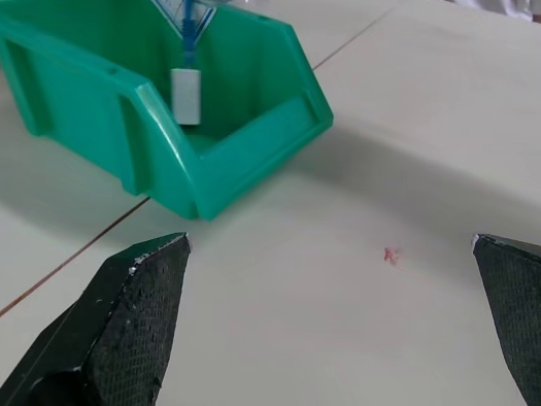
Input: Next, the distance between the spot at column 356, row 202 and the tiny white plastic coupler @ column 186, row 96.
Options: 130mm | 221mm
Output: 130mm
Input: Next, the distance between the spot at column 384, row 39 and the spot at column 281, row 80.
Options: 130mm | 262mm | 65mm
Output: 262mm
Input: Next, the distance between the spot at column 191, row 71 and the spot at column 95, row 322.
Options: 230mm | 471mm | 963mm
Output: 230mm
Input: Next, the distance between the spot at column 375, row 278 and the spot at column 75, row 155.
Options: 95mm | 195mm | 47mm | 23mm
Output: 195mm
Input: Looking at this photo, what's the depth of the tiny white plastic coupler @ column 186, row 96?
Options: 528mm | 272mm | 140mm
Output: 272mm
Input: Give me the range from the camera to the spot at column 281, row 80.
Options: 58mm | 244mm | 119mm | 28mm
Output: 244mm
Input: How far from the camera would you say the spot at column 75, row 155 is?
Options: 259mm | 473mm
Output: 259mm
